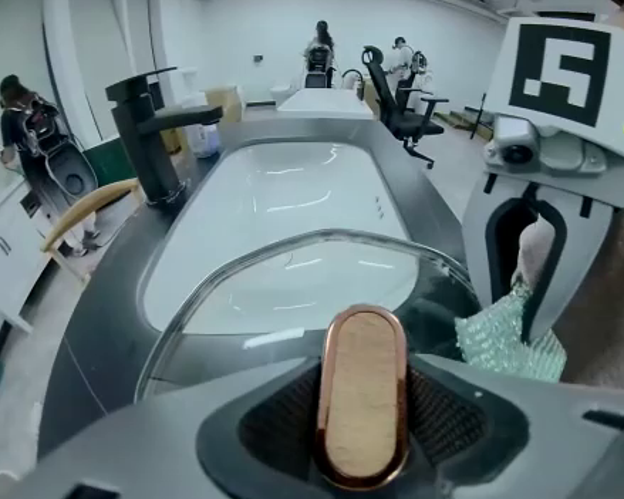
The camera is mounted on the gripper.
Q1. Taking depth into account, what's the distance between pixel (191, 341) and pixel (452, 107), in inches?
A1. They're about 202.2 in apart.

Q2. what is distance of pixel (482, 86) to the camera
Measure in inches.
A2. Looks like 110.0 in.

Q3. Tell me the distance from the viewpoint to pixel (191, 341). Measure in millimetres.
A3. Approximately 162 mm.

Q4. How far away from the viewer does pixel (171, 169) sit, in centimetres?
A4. Estimated at 30.2 cm.

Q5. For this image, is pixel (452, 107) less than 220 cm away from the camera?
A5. No.

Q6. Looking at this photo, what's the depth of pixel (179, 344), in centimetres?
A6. That's 16.0 cm.

